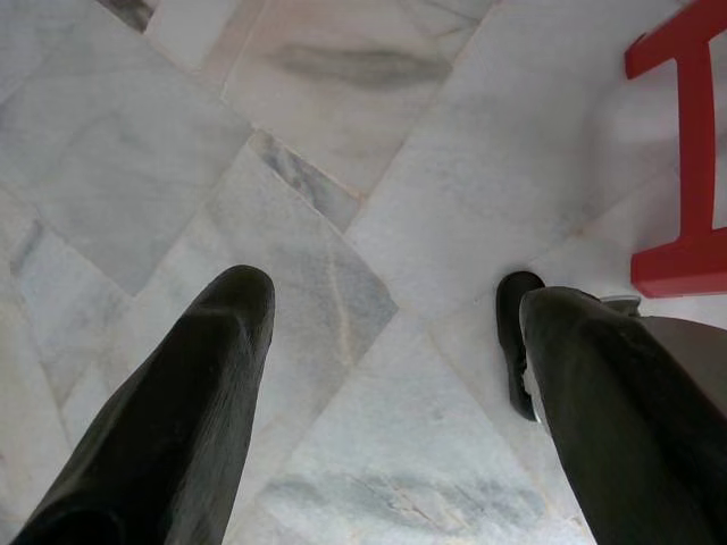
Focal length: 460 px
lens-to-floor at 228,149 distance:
67.8 centimetres.
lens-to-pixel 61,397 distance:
71.6 centimetres.
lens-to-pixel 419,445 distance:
63.6 centimetres.
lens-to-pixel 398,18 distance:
64.5 centimetres.
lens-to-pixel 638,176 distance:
60.1 centimetres.
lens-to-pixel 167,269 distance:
69.1 centimetres.
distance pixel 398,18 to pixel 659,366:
68.7 centimetres.
